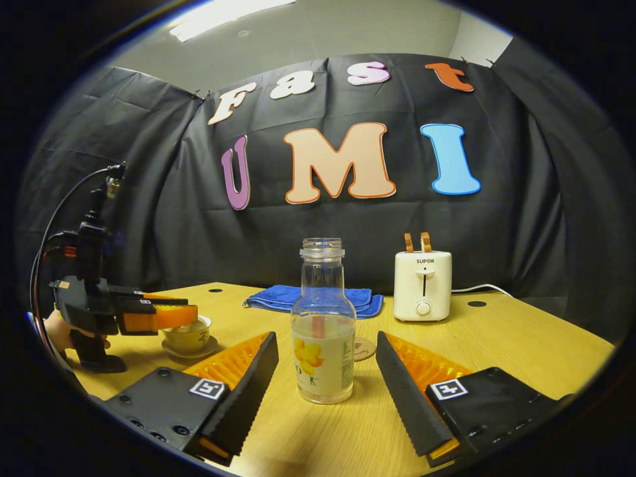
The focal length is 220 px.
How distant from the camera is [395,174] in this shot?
568 mm

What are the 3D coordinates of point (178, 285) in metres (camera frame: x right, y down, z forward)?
(-0.627, 0.232, 0.765)

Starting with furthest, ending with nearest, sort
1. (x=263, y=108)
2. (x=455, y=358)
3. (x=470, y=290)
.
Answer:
1. (x=263, y=108)
2. (x=470, y=290)
3. (x=455, y=358)

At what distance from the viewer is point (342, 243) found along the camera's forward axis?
628 millimetres

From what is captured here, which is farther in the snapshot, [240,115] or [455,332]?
[240,115]

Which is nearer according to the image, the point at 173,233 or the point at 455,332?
the point at 455,332

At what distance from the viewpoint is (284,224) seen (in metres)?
0.69

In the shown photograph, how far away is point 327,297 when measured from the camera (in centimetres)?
15.8

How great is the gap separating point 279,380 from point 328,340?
13.4 centimetres

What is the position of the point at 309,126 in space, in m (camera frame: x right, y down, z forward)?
(-0.036, -0.456, 0.660)

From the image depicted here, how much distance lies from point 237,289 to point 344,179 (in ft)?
1.83

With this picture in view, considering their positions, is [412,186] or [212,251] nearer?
[412,186]

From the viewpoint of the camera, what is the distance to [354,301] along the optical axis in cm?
48.6

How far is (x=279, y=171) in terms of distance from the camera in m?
0.70

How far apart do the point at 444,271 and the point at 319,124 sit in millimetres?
657

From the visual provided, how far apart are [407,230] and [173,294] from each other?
0.78 m

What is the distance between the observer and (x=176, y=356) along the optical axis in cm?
19.7

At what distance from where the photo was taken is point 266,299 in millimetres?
513

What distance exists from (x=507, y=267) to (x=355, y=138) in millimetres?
679

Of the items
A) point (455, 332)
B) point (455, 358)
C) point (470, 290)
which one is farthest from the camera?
point (470, 290)

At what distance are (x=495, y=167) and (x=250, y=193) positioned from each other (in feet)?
2.82

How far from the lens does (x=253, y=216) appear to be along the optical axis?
0.74 m

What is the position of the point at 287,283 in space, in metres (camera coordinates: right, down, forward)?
(-0.108, 0.178, 0.710)
